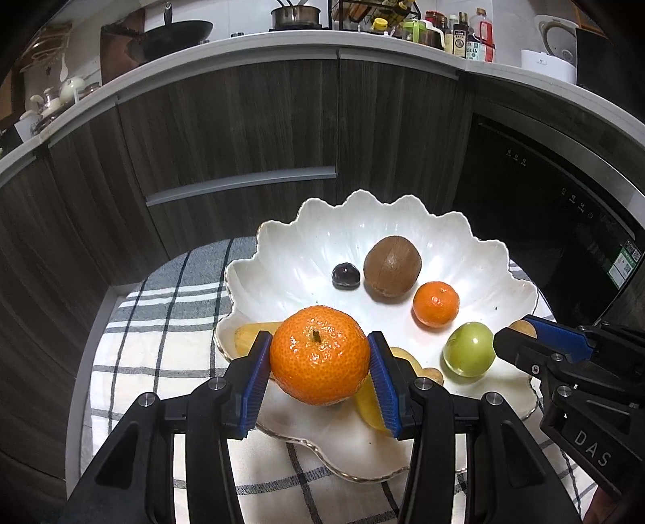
Input: What's the large orange mandarin at (319,353)'s width?
Output: Approximately 1.7 inches.
Input: Could you check which is nearer to the camera, the large orange mandarin at (319,353) or the small brown round fruit at (393,264)?
Output: The large orange mandarin.
Input: At what distance from the camera does the white scalloped bowl appear?
Output: That's 9.7 inches.
Input: What is the true 3D distance from the white scalloped bowl at (287,277) to the small brown round fruit at (393,264)?
Output: Roughly 4.1 inches in a straight line.
